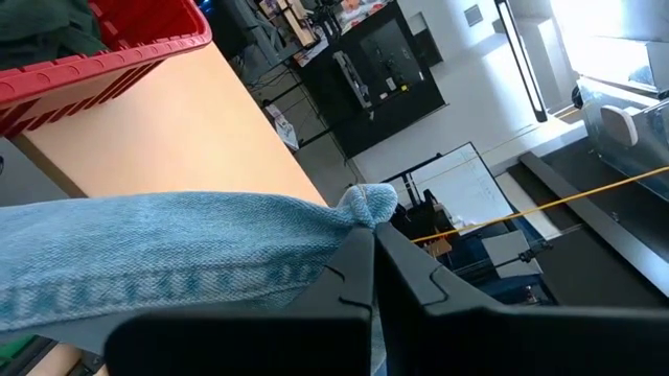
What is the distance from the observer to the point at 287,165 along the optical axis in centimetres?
121.2

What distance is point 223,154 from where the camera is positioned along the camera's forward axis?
84.6cm

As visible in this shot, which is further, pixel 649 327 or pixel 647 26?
pixel 647 26

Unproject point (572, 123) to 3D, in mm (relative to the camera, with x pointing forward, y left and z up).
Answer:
(3534, -2535, 680)

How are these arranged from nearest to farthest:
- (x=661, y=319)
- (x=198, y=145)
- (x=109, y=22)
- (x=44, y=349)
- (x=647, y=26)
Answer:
(x=661, y=319) → (x=44, y=349) → (x=109, y=22) → (x=198, y=145) → (x=647, y=26)

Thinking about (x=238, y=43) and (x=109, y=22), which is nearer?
(x=109, y=22)

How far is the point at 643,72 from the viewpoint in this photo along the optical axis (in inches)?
87.20

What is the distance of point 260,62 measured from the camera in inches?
101.28

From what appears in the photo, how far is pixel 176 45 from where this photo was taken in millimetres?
431

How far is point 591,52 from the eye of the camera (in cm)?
268.0

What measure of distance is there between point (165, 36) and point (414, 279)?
599mm

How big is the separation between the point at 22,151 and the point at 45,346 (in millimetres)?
241

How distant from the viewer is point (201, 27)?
516mm

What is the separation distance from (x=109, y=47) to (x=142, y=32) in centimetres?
6.5

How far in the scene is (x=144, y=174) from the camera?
578mm

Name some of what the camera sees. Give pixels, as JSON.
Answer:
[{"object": "white board", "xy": [470, 188]}, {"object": "black equipment rack", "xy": [382, 67]}]

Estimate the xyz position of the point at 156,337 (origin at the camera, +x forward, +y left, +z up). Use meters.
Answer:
(0.034, 0.018, -0.015)

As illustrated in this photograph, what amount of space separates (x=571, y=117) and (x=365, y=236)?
433.7 centimetres
